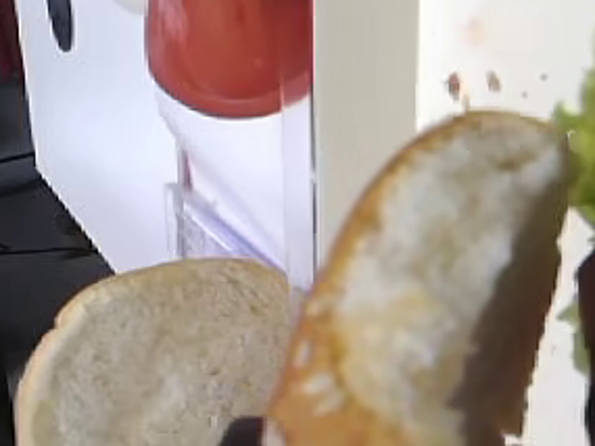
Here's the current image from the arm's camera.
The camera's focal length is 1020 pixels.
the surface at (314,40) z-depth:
0.237 m
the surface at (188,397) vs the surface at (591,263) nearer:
the surface at (591,263)
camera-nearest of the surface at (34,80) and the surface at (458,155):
the surface at (458,155)
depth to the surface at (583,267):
0.153 m
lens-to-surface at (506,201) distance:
0.092 m
